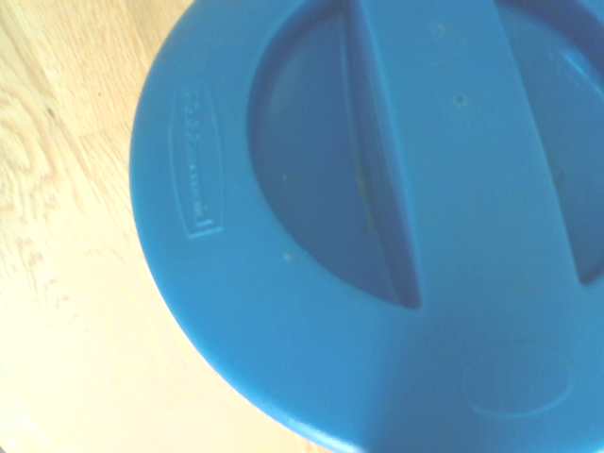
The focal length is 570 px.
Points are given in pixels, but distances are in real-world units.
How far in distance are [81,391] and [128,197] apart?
158mm

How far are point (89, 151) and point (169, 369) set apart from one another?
6.70 inches

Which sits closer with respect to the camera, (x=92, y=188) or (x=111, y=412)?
(x=92, y=188)

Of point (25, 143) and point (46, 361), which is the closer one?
point (25, 143)

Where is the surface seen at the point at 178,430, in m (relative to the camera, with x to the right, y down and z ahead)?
(-0.094, 0.156, 0.442)

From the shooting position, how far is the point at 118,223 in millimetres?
347

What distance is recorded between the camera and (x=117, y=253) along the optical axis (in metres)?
0.356

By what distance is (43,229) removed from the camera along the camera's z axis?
0.341 meters

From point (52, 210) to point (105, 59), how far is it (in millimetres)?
96

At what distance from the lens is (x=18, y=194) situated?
32.9 centimetres

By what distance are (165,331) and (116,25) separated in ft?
0.658

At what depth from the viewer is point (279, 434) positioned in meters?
0.467

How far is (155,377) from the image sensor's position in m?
0.411

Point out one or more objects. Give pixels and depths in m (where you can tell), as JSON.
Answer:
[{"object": "blue lid", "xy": [378, 237]}, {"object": "wooden counter", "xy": [66, 283], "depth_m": 0.361}]

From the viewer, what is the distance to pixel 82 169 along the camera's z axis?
12.87 inches

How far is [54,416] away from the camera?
1.362ft

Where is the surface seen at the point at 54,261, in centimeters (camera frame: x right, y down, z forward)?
(-15.1, 2.1, 35.3)
